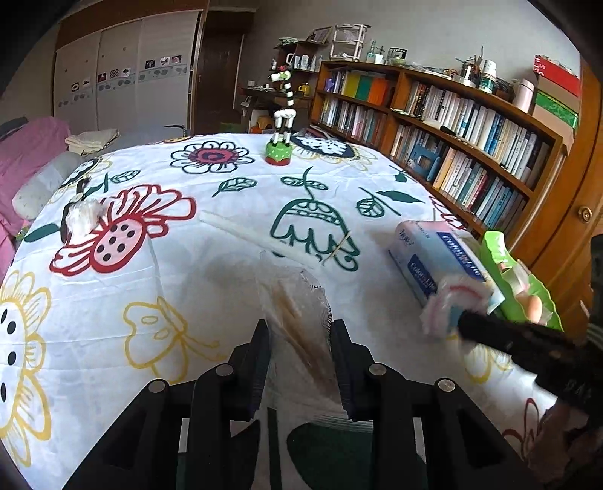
Would you say the surface at x=170, y=123 is behind the tablecloth @ x=226, y=302, depth-wise, from the camera's view? True or false?
Answer: True
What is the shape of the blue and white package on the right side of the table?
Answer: It is a rectangular box shape.
Tell which is farther away: the surface at x=155, y=98 or the surface at x=159, y=274.
Answer: The surface at x=155, y=98
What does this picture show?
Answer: It shows a gripper holding a clear plastic packet over a table with a floral cloth, in a room with full bookshelves.
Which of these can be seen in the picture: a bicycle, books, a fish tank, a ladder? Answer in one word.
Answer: Books
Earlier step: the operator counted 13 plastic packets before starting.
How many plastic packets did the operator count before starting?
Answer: The operator counted 13 plastic packets.
How much greater is the camera distance to the surface at x=220, y=270 than to the surface at x=204, y=380? No need to be exact.
Answer: Approx. 124 mm
